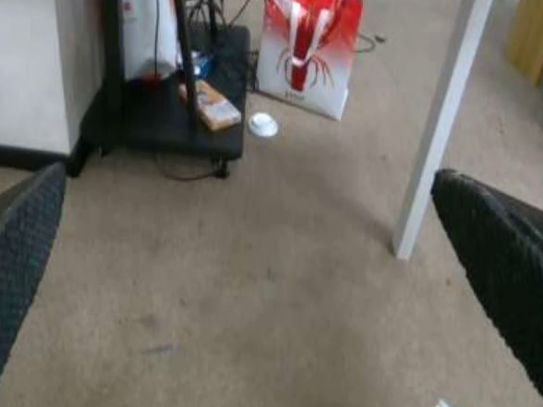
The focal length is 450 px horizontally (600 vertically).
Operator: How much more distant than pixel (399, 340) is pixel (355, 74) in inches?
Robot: Around 31.3 inches.
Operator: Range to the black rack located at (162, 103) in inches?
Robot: Around 47.5 inches.
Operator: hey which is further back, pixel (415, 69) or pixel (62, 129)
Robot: Pixel (415, 69).
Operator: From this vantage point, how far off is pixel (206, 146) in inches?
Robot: Around 43.8 inches.
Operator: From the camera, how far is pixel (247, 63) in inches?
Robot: Around 57.6 inches.
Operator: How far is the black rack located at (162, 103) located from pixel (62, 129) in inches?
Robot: Around 11.3 inches.
